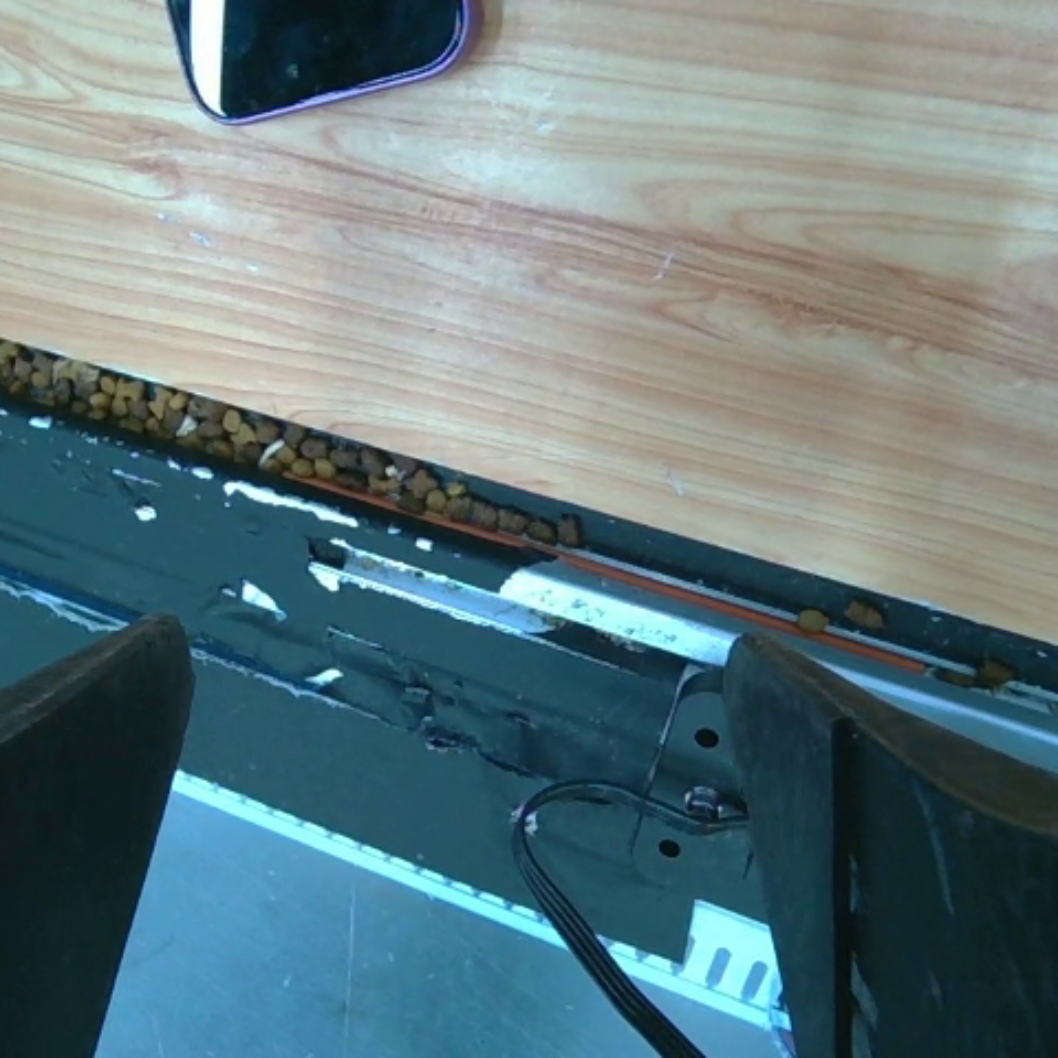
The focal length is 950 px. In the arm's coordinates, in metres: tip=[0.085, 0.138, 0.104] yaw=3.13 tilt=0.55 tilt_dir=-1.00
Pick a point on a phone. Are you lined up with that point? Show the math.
Phone: pixel (283, 56)
Going straight down, the gripper lands at: (593, 447)
Gap right in the picture ~ -0.070 m
Gap up in the picture ~ 0.087 m
Picture right, in the arm's axes = (cos(yaw), sin(yaw)) = (cos(3.13), sin(3.13)) = (-1.000, 0.012)
Picture up, in the arm's axes = (-sin(yaw), cos(yaw)) = (-0.012, -1.000)
Move = gap right * picture right + gap up * picture up = -0.070 * (-1.000, 0.012) + 0.087 * (-0.012, -1.000) = (0.069, -0.088) m
Goal = tip + move = (0.085, 0.138) + (0.069, -0.088) = (0.154, 0.050) m
Distance to move = sqrt(0.069**2 + (-0.088)**2) = 0.112 m
Lined up (within 0.02 m)? 0.112 >= 0.02, so no
